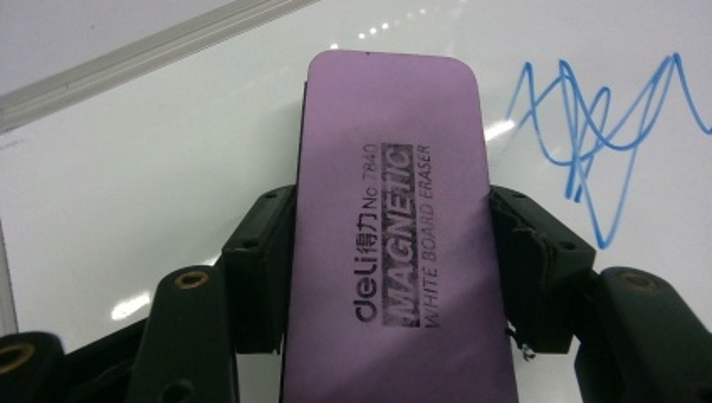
Prompt: Is the distance from the camera to the purple magnetic whiteboard eraser at pixel 390,227 smaller than the distance from the camera to the scribble at pixel 600,143?
Response: yep

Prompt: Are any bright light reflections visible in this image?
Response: Yes, several bright reflections.

Prompt: Based on this photo, what's the distance between the spot at pixel 318,338 and the purple magnetic whiteboard eraser at pixel 390,227?
Response: 2.9 cm

Prompt: Depth estimate for the spot at pixel 462,299, please.
Response: 8.0 cm

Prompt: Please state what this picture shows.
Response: A black gripper holds a purple Deli magnetic whiteboard eraser in front of a whiteboard with a blue scribble on the right.

Prompt: For this image, determine the depth of the spot at pixel 402,155.
Response: 9.0 cm

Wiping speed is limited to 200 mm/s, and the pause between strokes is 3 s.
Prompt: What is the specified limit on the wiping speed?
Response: 200 mm/s

